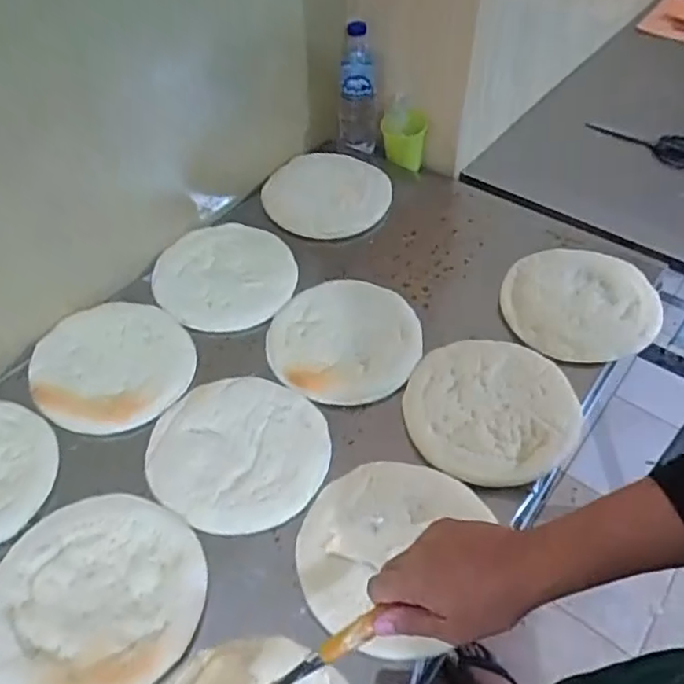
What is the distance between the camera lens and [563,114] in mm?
1232

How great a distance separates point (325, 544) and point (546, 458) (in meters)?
0.258

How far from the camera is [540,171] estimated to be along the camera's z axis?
126.4cm

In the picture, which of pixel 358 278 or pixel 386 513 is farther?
pixel 358 278

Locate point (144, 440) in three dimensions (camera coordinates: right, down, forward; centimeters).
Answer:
(-22.6, 11.3, 70.6)

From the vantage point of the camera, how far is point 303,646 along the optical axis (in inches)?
22.24

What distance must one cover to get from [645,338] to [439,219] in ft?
1.127

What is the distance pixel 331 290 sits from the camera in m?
0.869

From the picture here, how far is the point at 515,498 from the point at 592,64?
1.190m

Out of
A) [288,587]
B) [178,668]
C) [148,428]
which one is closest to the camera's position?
[178,668]

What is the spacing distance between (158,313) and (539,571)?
0.588 metres

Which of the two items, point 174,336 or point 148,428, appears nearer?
point 148,428

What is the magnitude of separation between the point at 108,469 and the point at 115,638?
7.21 inches

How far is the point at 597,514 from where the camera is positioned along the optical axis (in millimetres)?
436

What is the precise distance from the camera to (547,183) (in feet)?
4.226

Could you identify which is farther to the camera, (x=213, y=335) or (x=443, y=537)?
(x=213, y=335)

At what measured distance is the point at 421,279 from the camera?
0.889 meters

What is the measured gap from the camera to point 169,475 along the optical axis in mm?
673

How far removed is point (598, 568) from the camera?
425mm

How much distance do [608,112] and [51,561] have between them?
3.870 feet

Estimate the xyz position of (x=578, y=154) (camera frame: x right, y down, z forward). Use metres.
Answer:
(0.467, -0.371, 1.221)

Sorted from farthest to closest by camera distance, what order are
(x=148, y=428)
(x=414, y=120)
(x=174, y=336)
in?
(x=414, y=120), (x=174, y=336), (x=148, y=428)

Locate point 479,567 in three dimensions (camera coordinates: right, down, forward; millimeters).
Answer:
(100, 164, 450)
